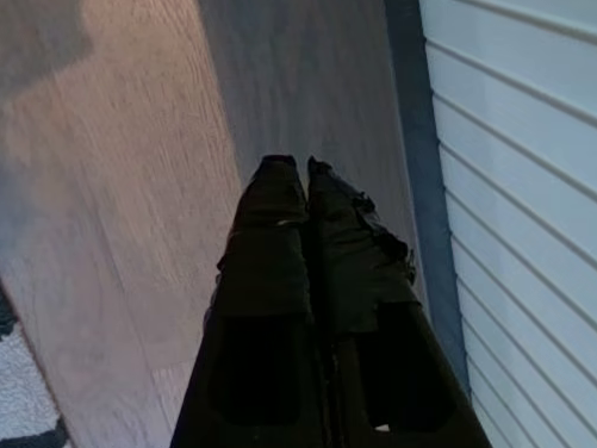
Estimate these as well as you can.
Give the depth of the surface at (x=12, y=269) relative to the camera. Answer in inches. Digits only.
22.5

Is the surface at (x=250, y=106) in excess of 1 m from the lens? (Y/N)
N

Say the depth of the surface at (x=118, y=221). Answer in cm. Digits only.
57.6

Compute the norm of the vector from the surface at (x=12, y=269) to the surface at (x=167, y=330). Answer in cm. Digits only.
13.3

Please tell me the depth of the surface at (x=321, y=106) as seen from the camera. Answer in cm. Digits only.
57.8

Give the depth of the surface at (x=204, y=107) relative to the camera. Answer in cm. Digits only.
55.9

